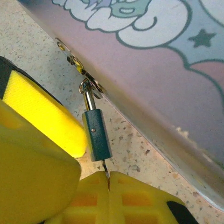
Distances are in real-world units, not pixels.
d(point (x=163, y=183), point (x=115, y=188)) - 4.0 cm.
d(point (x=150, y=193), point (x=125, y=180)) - 1.4 cm.
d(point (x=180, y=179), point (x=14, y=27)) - 31.1 cm.
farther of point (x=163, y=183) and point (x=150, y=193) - Point (x=163, y=183).
